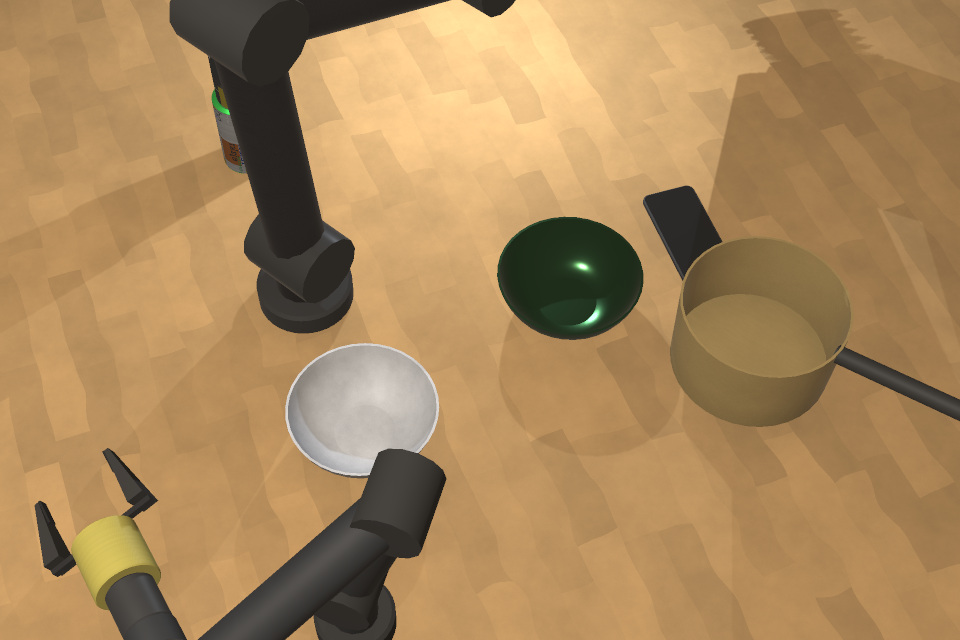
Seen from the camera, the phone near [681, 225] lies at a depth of 1.78 metres.
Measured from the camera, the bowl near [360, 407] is 1.62 metres away.
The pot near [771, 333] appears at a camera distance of 1.69 metres.
